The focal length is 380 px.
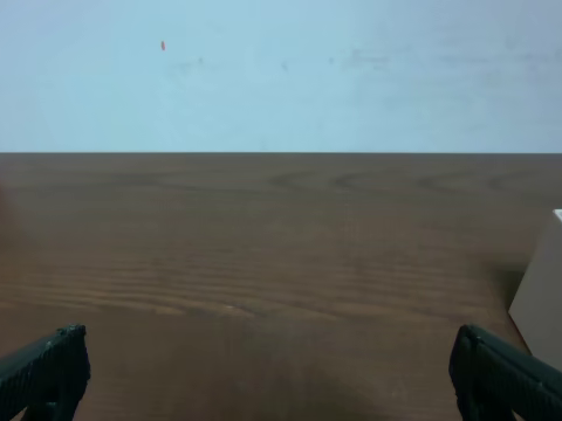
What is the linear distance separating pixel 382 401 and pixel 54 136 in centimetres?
61.8

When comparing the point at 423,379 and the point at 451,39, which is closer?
the point at 423,379

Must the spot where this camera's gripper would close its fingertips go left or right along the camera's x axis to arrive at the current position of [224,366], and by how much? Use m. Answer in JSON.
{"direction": "left", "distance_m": 0.037}

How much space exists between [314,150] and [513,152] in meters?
0.303

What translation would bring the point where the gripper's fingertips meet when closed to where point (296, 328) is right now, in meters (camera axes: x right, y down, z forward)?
(0.018, 0.062, 0.214)

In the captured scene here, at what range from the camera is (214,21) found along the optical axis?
506mm

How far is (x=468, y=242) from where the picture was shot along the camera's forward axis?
15.94 inches

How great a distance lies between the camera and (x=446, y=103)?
553 mm

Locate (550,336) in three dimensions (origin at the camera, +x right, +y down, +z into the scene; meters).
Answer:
(0.184, 0.086, 0.265)

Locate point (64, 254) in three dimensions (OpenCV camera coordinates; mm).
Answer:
(-229, 47, 391)

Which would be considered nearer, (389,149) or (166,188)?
(166,188)

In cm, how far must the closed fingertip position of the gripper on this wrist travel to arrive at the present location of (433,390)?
22.0

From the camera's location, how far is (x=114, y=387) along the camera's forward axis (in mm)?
262

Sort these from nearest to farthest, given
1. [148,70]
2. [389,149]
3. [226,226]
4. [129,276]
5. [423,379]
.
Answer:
[423,379]
[129,276]
[226,226]
[148,70]
[389,149]

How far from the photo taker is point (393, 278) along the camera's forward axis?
359 millimetres

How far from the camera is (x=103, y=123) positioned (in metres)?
0.591

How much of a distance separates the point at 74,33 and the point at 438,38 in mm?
500

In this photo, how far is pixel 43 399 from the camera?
3.25 inches

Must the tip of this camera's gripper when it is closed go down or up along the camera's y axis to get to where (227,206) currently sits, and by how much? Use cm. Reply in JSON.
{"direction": "up", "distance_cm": 3.9}

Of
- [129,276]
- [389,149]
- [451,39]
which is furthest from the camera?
[389,149]

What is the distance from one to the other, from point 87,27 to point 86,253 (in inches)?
13.08

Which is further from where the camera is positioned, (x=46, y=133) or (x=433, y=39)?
(x=46, y=133)

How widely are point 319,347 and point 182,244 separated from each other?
0.617 ft

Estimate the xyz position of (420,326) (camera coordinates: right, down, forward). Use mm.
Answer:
(112, 94, 310)

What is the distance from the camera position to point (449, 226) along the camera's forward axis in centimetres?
43.2

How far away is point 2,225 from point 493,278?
1.766 feet

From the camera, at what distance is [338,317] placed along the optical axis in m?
0.318
